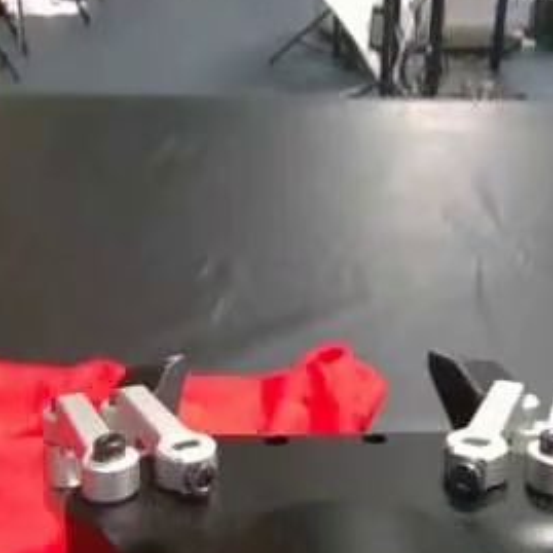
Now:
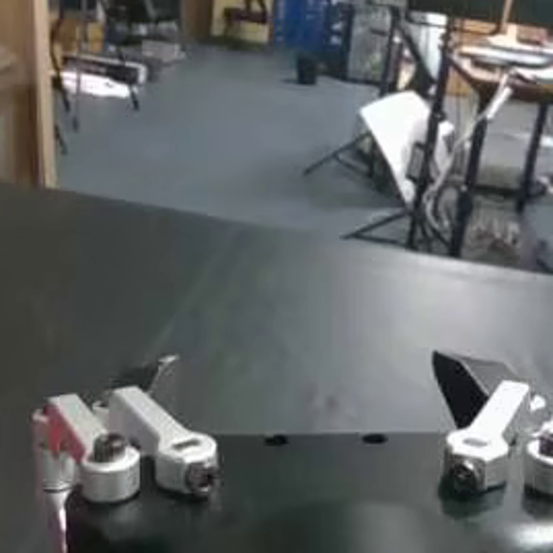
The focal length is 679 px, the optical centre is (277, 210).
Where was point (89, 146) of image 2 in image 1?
[42, 69]
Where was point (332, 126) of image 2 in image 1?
[292, 10]
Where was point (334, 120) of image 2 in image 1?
[294, 3]
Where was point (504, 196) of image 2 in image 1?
[477, 55]
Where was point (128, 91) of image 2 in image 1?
[76, 6]
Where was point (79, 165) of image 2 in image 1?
[34, 90]
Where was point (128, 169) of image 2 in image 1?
[86, 86]
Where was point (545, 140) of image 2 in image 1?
out of view
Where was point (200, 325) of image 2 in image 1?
[74, 209]
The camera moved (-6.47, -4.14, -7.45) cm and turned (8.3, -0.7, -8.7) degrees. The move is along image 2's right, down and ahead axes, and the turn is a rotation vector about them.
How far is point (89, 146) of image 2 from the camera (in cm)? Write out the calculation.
In image 1: (42, 69)
Lens distortion: small
With the camera's turn undone = (42, 69) rotated by (-8.3, 0.7, 8.7) degrees = (72, 137)
Disparity in x = 72 − 89 = -17 px
Pixels from centre = 72 − 277 = -205 px
Depth = (focal length × move right − pixels from centre × move ahead) ÷ disparity = (679 × (-6.47) − (-205) × (-7.45)) ÷ (-17) = (-4393.13 − 1527.25) ÷ (-17) = -5920.38 ÷ (-17) = 348.3 cm
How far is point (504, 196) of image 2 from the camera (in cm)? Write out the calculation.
In image 1: (477, 55)
Lens distortion: small
With the camera's turn undone = (477, 55) rotated by (-8.3, 0.7, 8.7) degrees = (496, 187)
Disparity in y = 187 − 196 = -9 px, too small to triangulate
Depth by eye ≈ 342.6 cm
